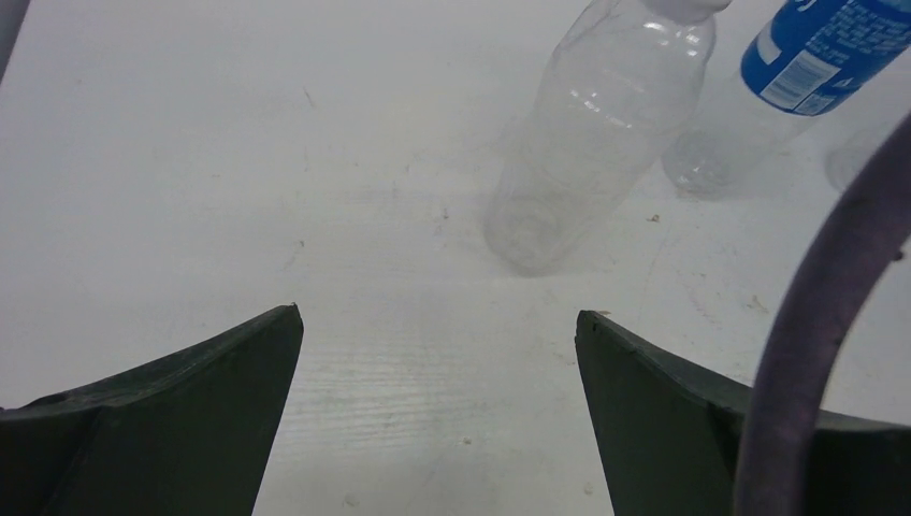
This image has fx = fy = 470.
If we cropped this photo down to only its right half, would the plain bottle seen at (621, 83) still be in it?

Yes

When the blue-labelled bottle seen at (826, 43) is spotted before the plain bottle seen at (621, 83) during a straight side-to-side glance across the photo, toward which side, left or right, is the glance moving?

Left

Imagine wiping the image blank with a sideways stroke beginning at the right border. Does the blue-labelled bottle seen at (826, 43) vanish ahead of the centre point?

Yes

